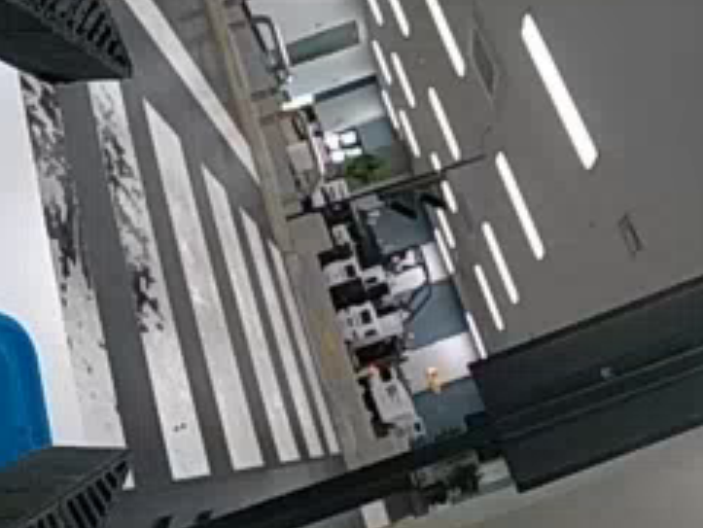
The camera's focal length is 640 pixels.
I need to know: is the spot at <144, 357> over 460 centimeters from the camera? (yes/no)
No.
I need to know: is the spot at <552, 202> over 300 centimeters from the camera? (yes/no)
Yes.
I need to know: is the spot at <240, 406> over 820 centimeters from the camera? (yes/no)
No.
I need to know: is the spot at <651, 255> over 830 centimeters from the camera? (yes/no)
No.
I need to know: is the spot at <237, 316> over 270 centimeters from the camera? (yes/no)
Yes.
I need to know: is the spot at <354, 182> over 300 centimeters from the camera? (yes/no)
Yes.
